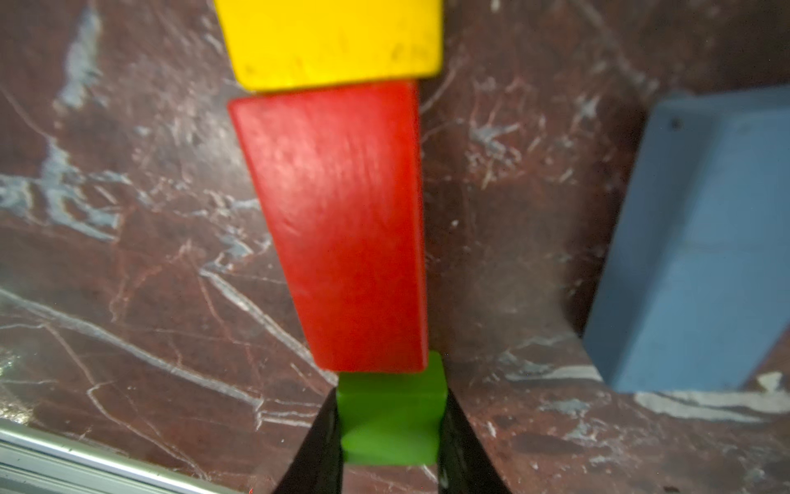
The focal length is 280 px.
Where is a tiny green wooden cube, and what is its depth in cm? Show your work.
Position in the image: (391, 411)
Edges: (338, 416), (445, 407)
Size in the image = √((445 − 338)² + (416 − 407)²) = 107 px
Real size ≈ 3.0 cm
Depth = focal length × real size ÷ size in the image = 280 × 3.0 ÷ 107 = 7.9 cm
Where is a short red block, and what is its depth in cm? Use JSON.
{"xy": [342, 223], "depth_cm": 5.0}
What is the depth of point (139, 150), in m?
0.062
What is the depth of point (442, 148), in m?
0.058
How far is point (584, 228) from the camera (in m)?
0.064
